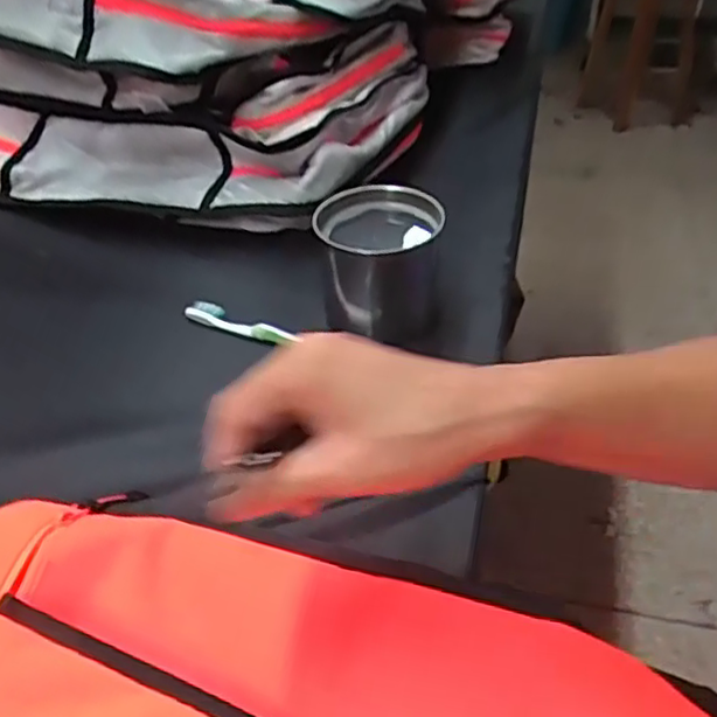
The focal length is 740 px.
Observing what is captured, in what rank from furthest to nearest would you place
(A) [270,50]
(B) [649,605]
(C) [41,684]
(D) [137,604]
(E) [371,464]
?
(B) [649,605] → (A) [270,50] → (D) [137,604] → (C) [41,684] → (E) [371,464]

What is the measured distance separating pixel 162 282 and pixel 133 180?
0.525ft

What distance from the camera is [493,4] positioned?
42.41 inches

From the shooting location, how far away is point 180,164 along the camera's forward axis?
2.469ft

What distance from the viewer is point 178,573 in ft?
1.300

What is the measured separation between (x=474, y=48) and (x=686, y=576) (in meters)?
0.912

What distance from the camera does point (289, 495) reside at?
312 millimetres

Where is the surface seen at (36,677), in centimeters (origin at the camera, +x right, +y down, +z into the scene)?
(-14.5, 14.4, 33.6)

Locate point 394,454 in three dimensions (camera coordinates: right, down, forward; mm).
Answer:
(14, 39, 300)

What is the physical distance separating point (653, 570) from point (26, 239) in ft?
3.539

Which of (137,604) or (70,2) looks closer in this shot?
(137,604)

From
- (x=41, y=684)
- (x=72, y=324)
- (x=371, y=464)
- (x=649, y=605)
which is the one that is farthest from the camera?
(x=649, y=605)

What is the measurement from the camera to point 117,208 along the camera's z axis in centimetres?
74.6

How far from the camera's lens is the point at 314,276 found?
67.4 centimetres

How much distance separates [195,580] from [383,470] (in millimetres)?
151

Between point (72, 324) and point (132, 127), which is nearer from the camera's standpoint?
point (72, 324)

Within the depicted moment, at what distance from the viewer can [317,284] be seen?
65.9cm

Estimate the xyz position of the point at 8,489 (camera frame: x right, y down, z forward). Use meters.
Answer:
(-0.242, 0.091, 0.514)

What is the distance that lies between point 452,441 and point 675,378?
0.120m

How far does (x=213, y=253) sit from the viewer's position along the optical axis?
0.722 metres

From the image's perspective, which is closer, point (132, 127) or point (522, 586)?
point (132, 127)

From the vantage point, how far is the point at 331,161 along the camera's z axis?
67.8cm

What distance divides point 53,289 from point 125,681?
458mm
